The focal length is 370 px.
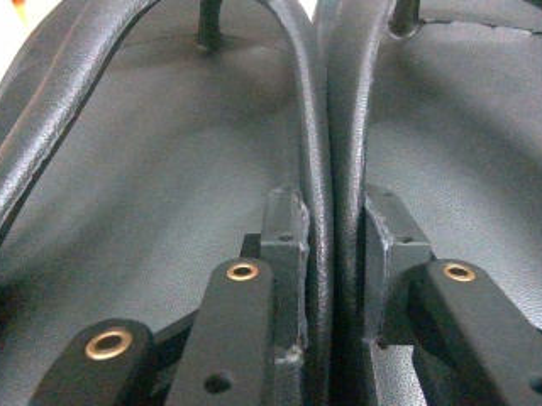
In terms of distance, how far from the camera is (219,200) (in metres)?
0.132

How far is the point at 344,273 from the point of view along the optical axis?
91 mm

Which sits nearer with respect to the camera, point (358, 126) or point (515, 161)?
point (358, 126)

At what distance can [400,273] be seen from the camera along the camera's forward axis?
76mm

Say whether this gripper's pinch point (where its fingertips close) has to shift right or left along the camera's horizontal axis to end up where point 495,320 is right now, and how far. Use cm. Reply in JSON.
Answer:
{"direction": "right", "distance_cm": 2.0}

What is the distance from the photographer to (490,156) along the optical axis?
14.9 centimetres

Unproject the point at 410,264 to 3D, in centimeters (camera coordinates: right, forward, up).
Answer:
(2.9, 7.6, -1.3)

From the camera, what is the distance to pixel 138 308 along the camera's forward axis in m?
0.109

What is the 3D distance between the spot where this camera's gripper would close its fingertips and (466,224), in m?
0.054

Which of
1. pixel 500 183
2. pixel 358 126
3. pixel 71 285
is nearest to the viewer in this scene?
pixel 358 126

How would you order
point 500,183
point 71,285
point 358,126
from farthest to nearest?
1. point 500,183
2. point 71,285
3. point 358,126

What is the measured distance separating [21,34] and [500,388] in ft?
0.944

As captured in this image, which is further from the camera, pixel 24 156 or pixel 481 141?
pixel 481 141

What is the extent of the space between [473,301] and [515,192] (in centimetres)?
9.9

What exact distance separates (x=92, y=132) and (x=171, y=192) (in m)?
0.053

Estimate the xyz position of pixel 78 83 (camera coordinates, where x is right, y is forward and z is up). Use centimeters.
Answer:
(-4.9, 9.7, 3.0)

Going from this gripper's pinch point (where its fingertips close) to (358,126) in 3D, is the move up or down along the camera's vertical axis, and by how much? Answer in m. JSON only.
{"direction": "up", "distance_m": 0.028}

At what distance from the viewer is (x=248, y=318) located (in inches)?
2.39

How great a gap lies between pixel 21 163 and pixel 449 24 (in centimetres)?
19.7

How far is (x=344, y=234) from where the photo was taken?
9.1 centimetres

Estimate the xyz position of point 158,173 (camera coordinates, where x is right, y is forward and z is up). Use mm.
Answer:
(-42, 143, 11)

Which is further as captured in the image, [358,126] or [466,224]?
[466,224]

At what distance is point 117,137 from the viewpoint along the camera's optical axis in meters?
0.156

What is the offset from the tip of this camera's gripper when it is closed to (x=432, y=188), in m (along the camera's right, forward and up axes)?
(0.045, 0.024, 0.013)

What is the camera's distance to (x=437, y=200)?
0.434ft

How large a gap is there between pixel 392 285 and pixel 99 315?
8.4 cm

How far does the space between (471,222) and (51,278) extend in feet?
0.463
